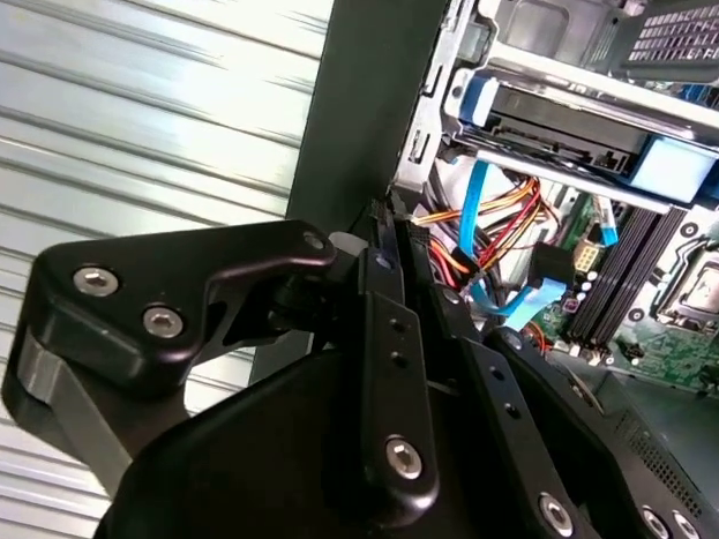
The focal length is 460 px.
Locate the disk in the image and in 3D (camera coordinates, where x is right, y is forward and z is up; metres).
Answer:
[566, 117], at (0.081, 0.178, 0.060)

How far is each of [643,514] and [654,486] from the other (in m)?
0.01

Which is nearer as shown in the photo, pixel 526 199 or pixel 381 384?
pixel 381 384

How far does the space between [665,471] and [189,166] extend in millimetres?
409

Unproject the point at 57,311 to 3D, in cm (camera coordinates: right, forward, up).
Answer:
(-4.4, 6.5, -0.6)

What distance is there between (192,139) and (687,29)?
31.7cm

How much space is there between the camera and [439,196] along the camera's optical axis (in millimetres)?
277

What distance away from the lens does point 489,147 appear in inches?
7.55

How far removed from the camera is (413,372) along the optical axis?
0.08 metres

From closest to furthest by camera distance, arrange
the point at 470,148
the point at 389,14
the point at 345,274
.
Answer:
the point at 345,274 < the point at 389,14 < the point at 470,148

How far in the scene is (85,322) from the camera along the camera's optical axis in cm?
6.5

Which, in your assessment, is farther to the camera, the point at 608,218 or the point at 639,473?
the point at 608,218

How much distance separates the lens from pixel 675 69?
240 mm

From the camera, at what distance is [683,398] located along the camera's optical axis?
0.40m

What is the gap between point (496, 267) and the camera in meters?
0.31

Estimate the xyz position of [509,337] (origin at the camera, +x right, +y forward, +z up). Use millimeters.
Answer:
(38, 117, -17)

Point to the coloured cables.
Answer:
[518,226]

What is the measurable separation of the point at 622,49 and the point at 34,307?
0.35 metres

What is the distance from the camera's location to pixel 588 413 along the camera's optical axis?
3.92 inches
